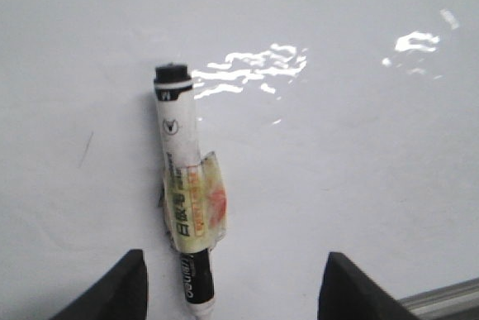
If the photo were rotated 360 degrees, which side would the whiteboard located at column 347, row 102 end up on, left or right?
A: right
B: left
A
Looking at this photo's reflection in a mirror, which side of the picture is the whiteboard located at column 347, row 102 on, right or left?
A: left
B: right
A
